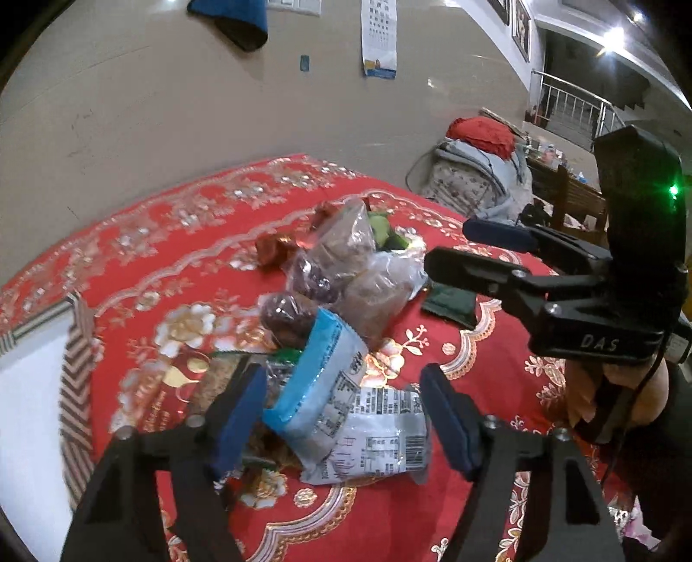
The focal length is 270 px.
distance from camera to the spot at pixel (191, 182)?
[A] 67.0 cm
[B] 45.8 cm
B
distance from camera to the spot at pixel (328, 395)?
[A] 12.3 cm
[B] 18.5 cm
A
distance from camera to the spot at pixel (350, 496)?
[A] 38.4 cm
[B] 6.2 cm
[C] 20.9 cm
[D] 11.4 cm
D
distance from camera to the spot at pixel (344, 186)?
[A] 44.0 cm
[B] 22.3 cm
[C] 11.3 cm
A
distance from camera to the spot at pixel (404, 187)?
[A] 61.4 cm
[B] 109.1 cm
B
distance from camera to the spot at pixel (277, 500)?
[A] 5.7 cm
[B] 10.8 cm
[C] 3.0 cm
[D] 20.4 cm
B
